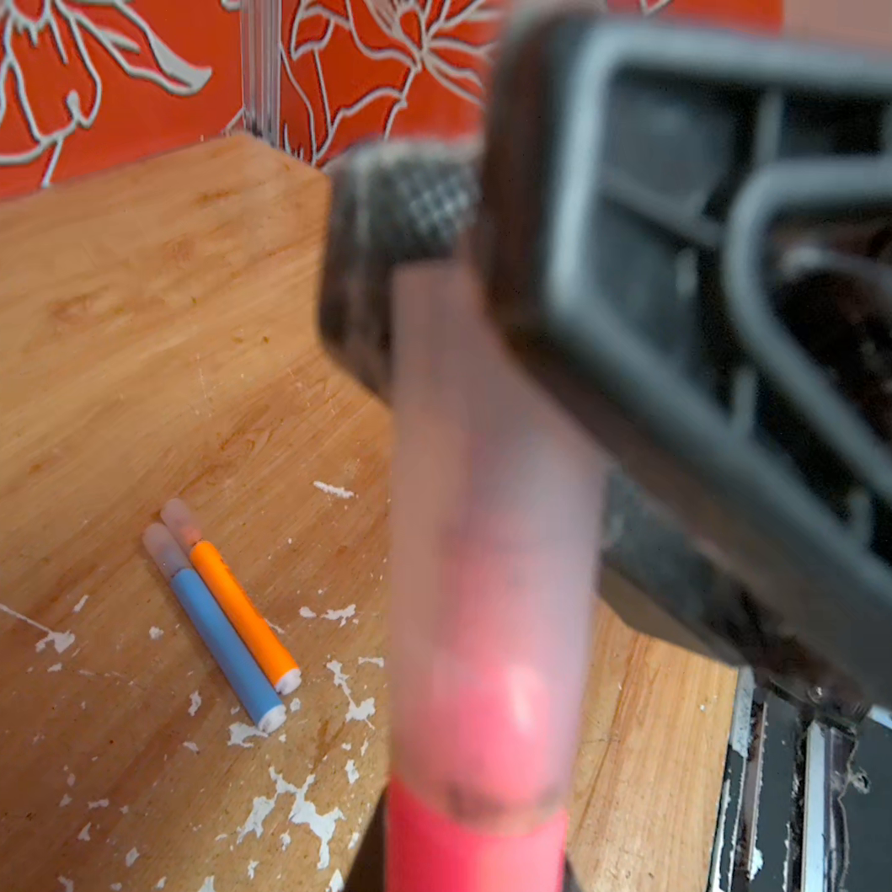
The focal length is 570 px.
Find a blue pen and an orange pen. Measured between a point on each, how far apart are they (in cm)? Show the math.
Blue pen: at (227, 647), depth ≈ 29.9 cm
Orange pen: at (210, 566), depth ≈ 32.3 cm
Gap in the image plane ≈ 4.1 cm
Depth gap = 32.3 − 29.9 = 2.4 cm
Total distance = √(gap in the image plane² + depth gap²) = √(4.1² + 2.4²) = 4.8 cm
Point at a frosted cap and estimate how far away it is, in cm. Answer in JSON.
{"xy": [176, 514], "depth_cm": 34.2}
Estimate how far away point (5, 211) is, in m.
0.504
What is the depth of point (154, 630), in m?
0.309
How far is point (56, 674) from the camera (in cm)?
28.4
